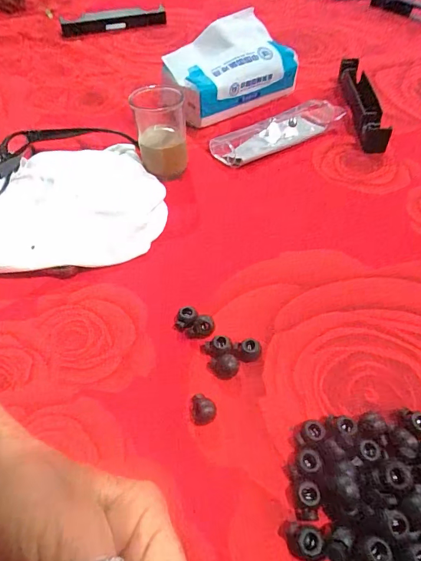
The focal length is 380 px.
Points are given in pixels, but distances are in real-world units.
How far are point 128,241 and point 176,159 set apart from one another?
0.364 feet

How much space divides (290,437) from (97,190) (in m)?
0.267

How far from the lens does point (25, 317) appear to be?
30.1 cm

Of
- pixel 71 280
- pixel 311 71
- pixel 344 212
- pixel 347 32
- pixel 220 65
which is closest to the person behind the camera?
pixel 71 280

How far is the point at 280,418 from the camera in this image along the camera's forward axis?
9.64 inches

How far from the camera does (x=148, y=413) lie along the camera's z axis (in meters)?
0.250

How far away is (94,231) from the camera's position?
331mm

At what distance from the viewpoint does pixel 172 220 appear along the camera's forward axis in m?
0.373

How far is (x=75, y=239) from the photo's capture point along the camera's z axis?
0.325 meters

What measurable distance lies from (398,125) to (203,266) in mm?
319

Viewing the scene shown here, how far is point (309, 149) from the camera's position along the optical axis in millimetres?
428

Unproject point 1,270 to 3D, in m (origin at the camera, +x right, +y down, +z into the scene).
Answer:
(-0.172, -0.008, 0.314)

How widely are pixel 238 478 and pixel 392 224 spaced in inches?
10.13

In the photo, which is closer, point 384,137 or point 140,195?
point 140,195

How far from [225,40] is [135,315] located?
0.364m

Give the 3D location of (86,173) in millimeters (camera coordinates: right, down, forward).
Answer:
(-124, -107, 382)

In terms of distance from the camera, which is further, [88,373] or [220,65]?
[220,65]

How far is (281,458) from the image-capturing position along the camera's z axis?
0.229 metres

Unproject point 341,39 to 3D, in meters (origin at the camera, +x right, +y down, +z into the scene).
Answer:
(0.219, -0.406, 0.641)

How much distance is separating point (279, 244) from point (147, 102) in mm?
206

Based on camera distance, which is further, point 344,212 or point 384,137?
point 384,137

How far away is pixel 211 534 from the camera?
208 millimetres

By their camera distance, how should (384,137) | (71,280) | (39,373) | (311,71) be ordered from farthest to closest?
1. (311,71)
2. (384,137)
3. (71,280)
4. (39,373)
